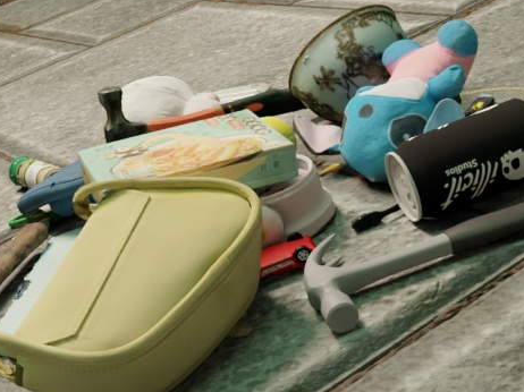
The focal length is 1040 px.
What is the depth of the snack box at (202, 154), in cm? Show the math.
Edges: (78, 153), (296, 153)
Real size ≈ 22.1 cm
Size in pixels = 296 − 78 = 218 px
Distance = focal length × real size ÷ size in pixels = 1040 × 22.1 ÷ 218 = 105.4 cm
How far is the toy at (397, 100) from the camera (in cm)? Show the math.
Edges: (468, 22), (360, 175)
Real size ≈ 20.3 cm
Size in pixels = √((468 − 360)² + (175 − 22)²) = 187 px
Distance = focal length × real size ÷ size in pixels = 1040 × 20.3 ÷ 187 = 112.9 cm
